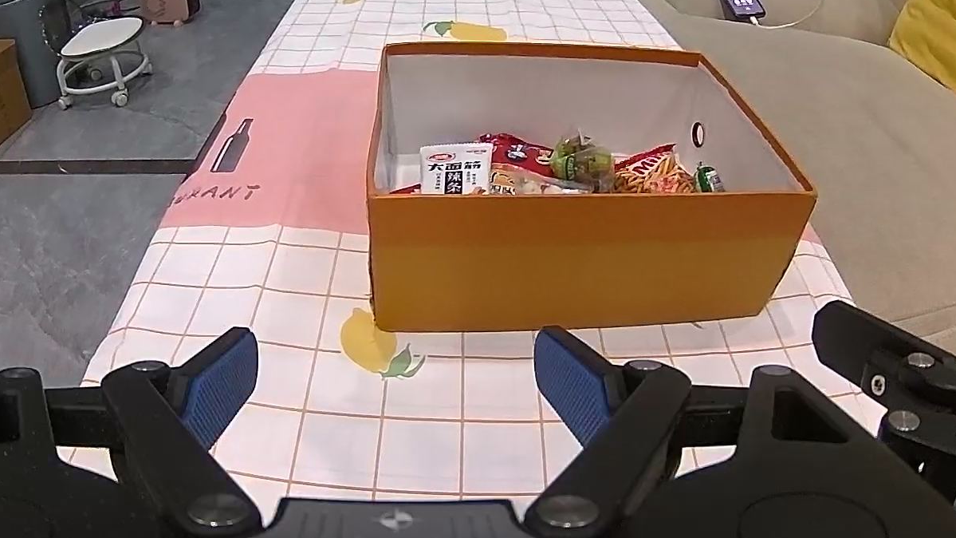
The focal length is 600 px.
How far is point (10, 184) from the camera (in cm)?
125.9
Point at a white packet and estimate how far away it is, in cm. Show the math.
Position in the image: (454, 168)
Edges: (420, 168), (490, 168)
Apparent span = 490 - 420 = 70 px
Real span ~ 5.7 cm
Distance = focal length * real span / apparent span = 600 * 5.7 / 70 = 48.9 cm
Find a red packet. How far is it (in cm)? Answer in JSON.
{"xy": [513, 152], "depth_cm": 51.5}
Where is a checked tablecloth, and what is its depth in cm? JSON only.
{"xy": [313, 302], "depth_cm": 41.8}
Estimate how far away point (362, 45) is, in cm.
77.5
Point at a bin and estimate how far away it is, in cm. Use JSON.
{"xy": [22, 14], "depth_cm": 139.9}
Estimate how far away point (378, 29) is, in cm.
82.3
